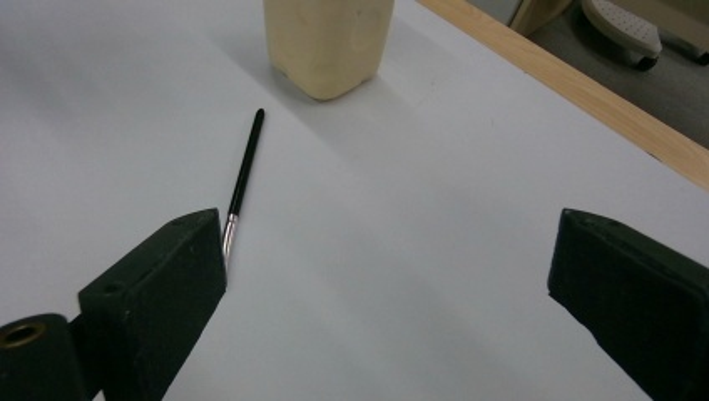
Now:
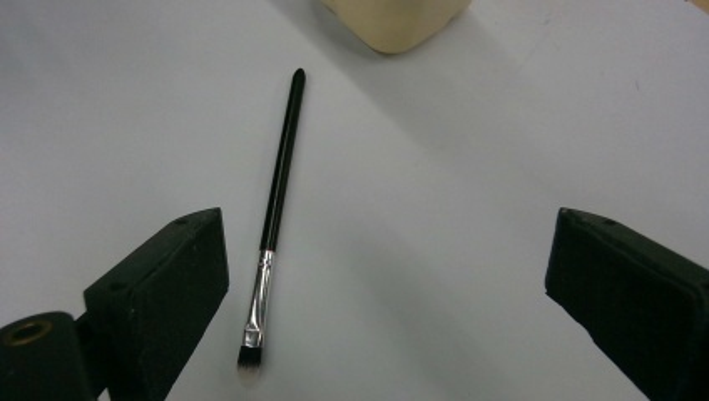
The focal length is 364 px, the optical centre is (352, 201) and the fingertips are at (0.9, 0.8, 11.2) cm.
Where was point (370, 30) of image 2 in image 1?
[310, 84]
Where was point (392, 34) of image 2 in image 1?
[325, 85]
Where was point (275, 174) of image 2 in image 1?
[236, 185]
